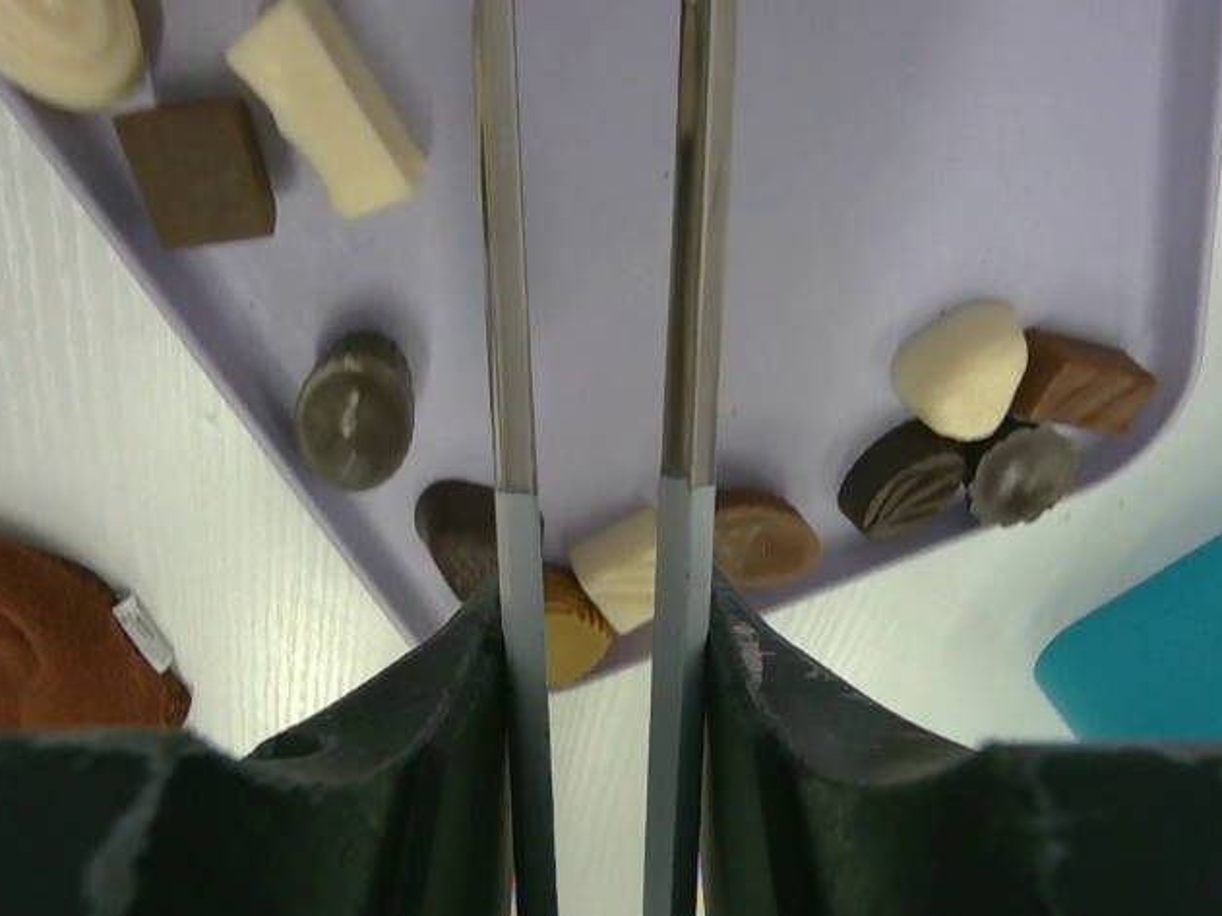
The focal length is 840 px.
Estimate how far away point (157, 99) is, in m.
0.15
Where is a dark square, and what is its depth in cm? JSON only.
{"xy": [192, 153], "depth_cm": 14.3}
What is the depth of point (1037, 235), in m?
0.20
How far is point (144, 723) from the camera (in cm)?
22.1
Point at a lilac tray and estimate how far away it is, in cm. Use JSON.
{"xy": [978, 136], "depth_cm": 18.3}
